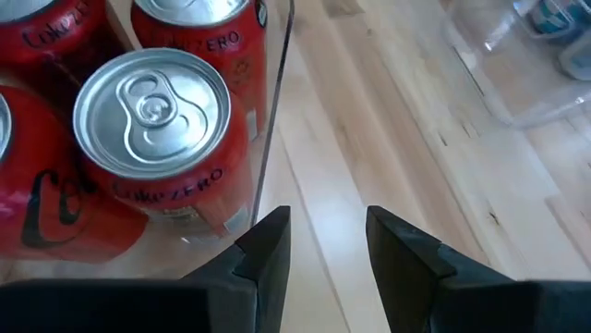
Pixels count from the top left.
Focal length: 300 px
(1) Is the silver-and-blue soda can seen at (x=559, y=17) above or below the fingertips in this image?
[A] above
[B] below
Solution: [A]
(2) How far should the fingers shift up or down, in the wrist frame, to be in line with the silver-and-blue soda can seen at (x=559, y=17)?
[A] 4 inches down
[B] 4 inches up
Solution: [B]
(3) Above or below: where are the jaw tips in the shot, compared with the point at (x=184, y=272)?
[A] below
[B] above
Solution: [B]
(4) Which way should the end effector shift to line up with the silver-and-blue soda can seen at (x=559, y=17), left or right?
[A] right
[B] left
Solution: [A]
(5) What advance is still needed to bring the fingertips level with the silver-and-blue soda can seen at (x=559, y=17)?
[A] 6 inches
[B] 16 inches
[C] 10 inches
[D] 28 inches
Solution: [C]
